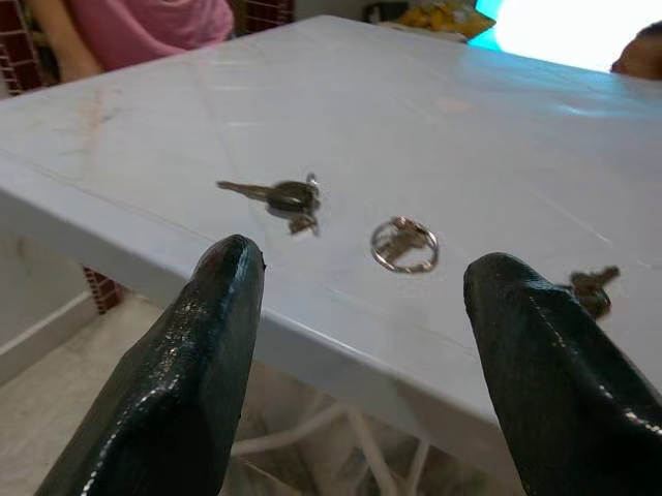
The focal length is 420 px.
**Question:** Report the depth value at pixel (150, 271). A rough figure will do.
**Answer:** Approximately 0.26 m.

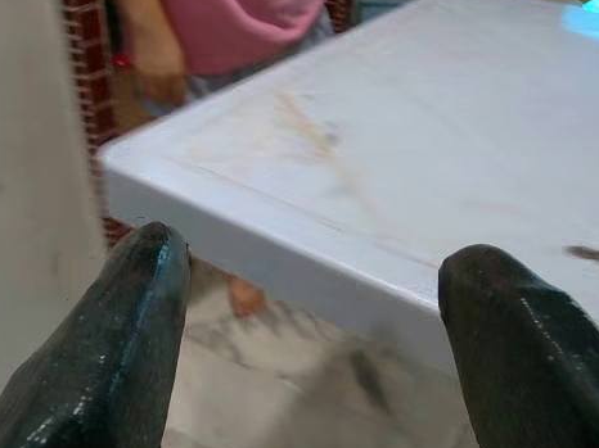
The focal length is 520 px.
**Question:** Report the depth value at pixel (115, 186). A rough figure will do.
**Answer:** Approximately 0.34 m.

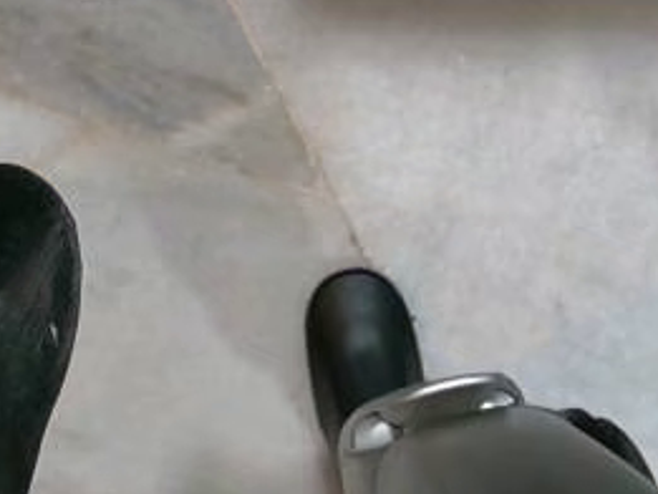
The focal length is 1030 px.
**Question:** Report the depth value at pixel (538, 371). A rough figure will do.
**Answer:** Approximately 0.64 m.

